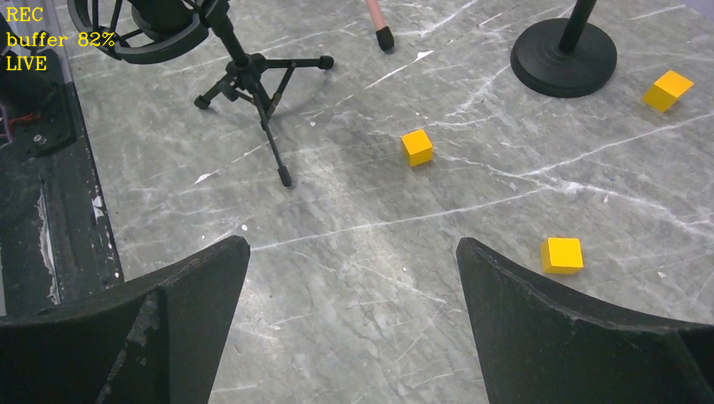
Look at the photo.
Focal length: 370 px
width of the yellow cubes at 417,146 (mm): 29
